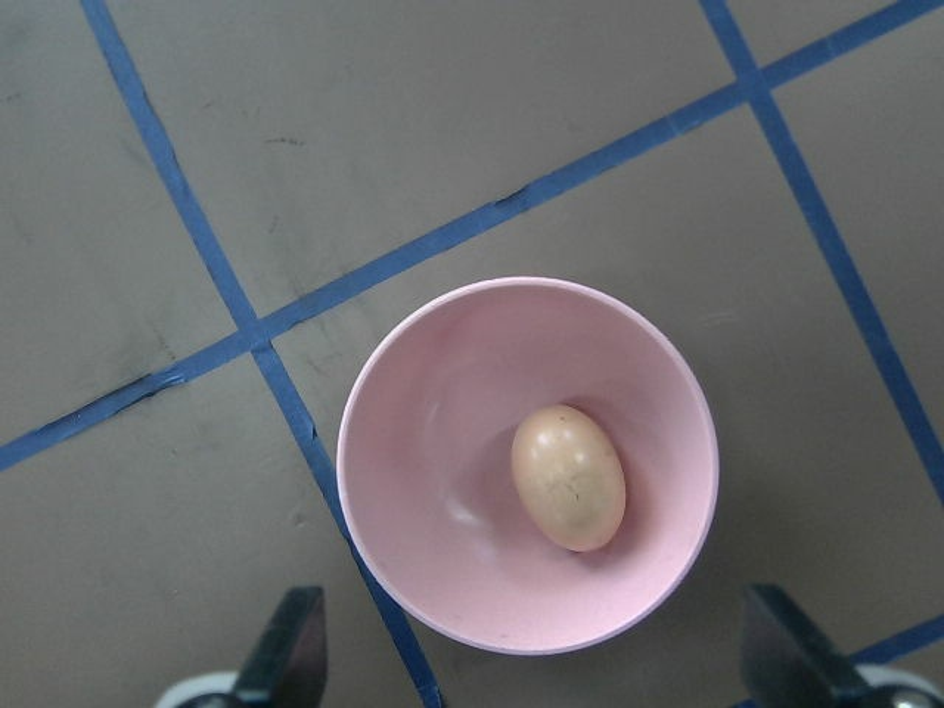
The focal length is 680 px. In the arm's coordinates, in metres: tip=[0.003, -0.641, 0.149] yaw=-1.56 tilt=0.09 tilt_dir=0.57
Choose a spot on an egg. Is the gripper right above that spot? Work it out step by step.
Egg: pixel (568, 475)
Going straight down, the gripper lands at: (521, 497)
Gap right in the image ≈ 0.018 m
Gap up in the image ≈ 0.009 m
Image right, in the arm's axes = (cos(yaw), sin(yaw)) = (cos(-1.56), sin(-1.56)) = (0.011, -1.000)
Image up, in the arm's axes = (-sin(yaw), cos(yaw)) = (1.000, 0.011)
Move = gap right × image right + gap up × image up = 0.018 × (0.011, -1.000) + 0.009 × (1.000, 0.011) = (0.009, -0.018) m
Goal = tip + move = (0.003, -0.641) + (0.009, -0.018) = (0.012, -0.659) m
Distance to move = √(0.009² + (-0.018)²) = 0.02012 m
Lined up (within 0.02 m)? 0.02012 ≥ 0.02, so no
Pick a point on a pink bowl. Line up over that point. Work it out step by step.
Pink bowl: pixel (503, 347)
Going straight down, the gripper lands at: (521, 497)
Gap right in the image ≈ -0.006 m
Gap up in the image ≈ 0.057 m
Image right, in the arm's axes = (cos(yaw), sin(yaw)) = (cos(-1.56), sin(-1.56)) = (0.011, -1.000)
Image up, in the arm's axes = (-sin(yaw), cos(yaw)) = (1.000, 0.011)
Move = gap right × image right + gap up × image up = -0.006 × (0.011, -1.000) + 0.057 × (1.000, 0.011) = (0.057, 0.007) m
Goal = tip + move = (0.003, -0.641) + (0.057, 0.007) = (0.060, -0.634) m
Distance to move = √(0.057² + 0.007²) = 0.057 m
Lined up already (within 0.02 m)? 0.057 ≥ 0.02, so no
